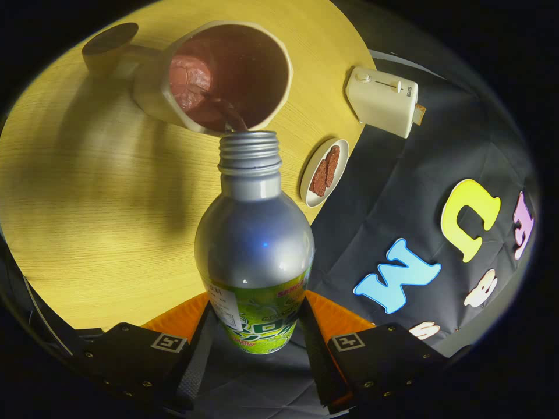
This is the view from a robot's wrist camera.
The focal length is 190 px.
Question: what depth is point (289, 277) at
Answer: ~3.1 inches

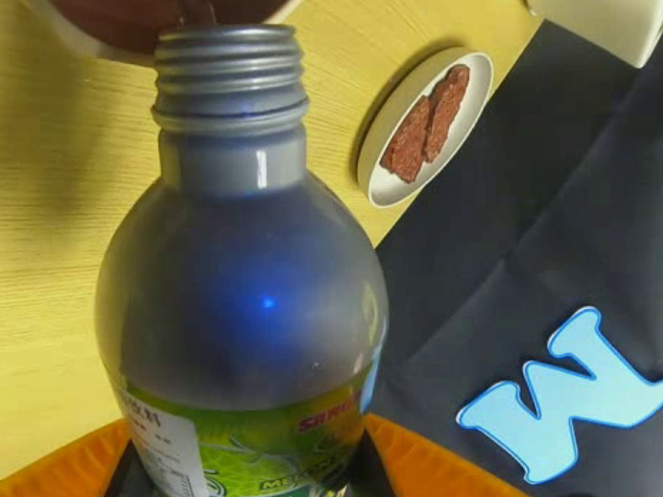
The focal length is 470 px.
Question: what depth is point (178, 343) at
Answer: ~3.0 inches

